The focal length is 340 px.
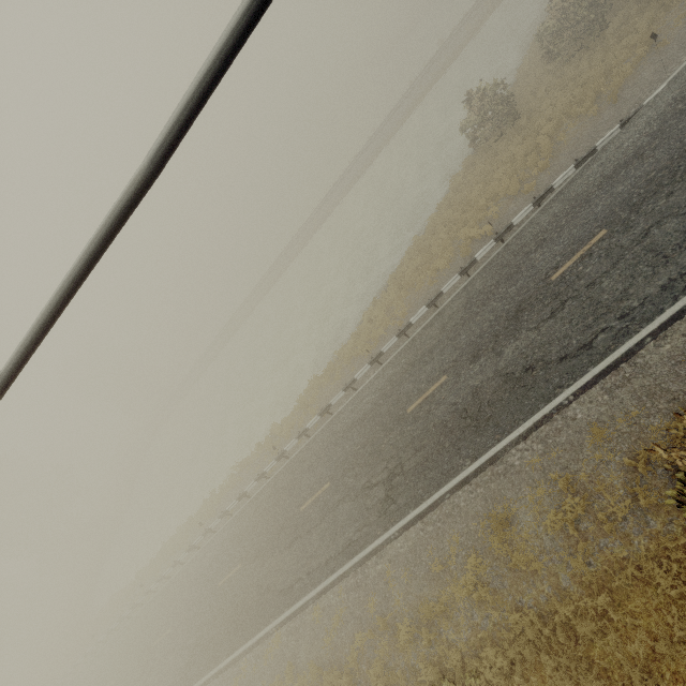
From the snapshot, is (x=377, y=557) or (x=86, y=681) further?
(x=86, y=681)

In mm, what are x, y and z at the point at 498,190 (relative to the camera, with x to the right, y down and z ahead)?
(7872, -7709, 17312)

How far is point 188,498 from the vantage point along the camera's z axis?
31.2 m

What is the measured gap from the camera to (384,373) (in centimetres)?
1719

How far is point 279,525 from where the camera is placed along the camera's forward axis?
683 inches

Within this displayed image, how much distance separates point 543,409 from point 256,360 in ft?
98.8

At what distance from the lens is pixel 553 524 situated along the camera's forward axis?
8.67m

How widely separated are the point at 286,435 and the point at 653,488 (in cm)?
1744

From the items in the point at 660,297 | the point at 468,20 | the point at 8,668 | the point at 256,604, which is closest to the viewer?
the point at 660,297

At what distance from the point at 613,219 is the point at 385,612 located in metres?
15.2

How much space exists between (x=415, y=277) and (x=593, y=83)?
474 inches

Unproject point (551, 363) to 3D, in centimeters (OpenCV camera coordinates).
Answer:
(662, 66, 1090)

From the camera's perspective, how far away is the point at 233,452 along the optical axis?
28594 millimetres

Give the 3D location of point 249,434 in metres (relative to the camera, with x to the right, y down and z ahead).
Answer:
(-7.65, 7.47, 27.97)

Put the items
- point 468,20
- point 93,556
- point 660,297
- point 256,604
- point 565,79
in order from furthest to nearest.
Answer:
point 93,556
point 468,20
point 565,79
point 256,604
point 660,297

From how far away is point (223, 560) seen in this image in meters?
19.8

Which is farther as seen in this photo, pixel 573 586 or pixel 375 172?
pixel 375 172

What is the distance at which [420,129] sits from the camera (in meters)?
32.8

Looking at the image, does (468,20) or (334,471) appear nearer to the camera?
(334,471)

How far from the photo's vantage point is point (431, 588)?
10477 millimetres
